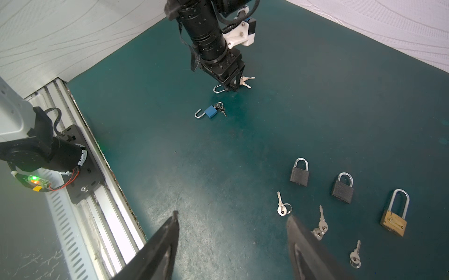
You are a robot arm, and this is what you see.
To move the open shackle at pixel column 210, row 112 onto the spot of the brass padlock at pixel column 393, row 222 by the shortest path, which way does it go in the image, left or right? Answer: right
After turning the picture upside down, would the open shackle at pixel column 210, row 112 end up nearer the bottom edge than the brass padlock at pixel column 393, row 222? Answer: yes
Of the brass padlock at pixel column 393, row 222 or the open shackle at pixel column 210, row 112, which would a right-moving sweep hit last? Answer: the brass padlock
